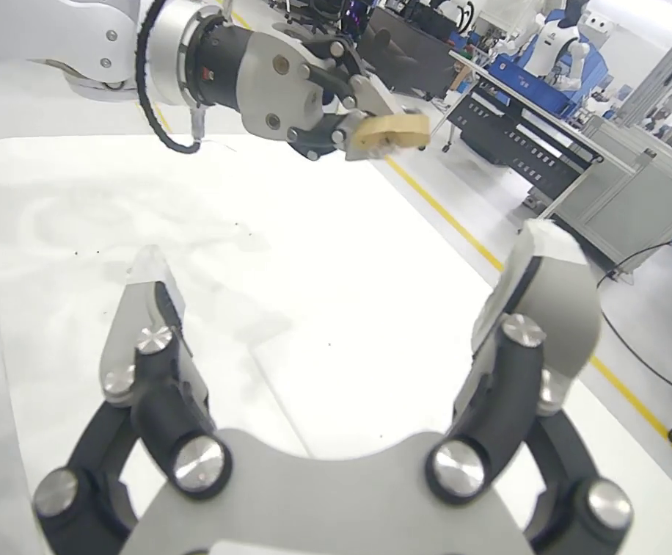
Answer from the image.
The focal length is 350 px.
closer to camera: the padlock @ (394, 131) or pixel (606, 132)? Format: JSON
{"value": "padlock @ (394, 131)"}
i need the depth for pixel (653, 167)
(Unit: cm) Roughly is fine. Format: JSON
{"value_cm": 244}
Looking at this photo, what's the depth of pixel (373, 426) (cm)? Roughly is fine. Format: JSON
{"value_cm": 36}
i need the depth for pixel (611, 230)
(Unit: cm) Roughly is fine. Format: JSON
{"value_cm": 273}
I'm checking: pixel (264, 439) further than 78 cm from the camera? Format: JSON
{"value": false}
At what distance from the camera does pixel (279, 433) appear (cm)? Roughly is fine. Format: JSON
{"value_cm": 32}
